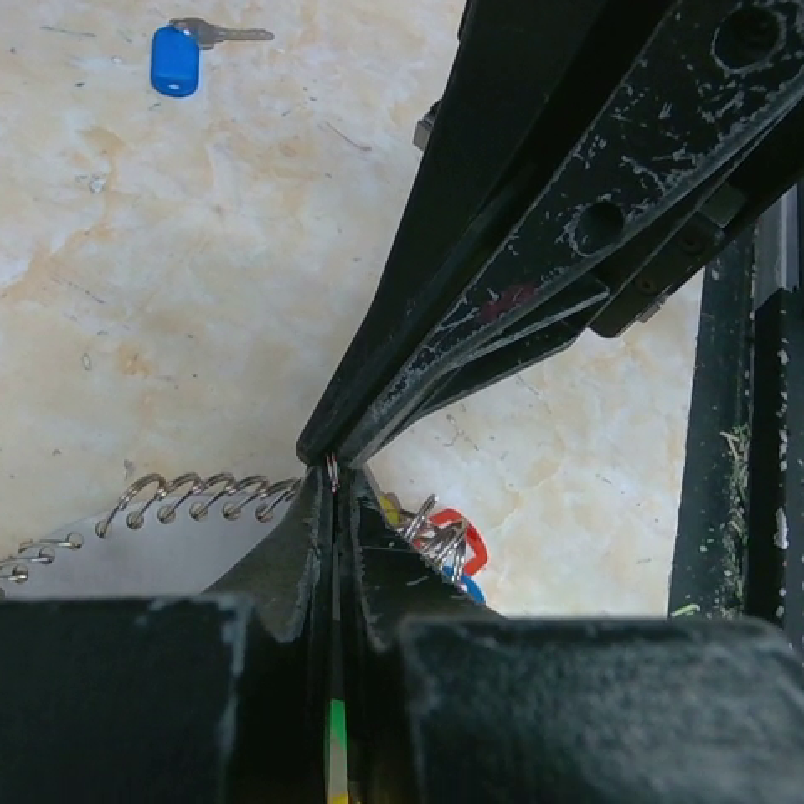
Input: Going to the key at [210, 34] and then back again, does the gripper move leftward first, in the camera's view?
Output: yes
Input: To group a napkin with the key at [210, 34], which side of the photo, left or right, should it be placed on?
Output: left
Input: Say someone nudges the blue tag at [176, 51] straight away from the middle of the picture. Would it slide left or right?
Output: left
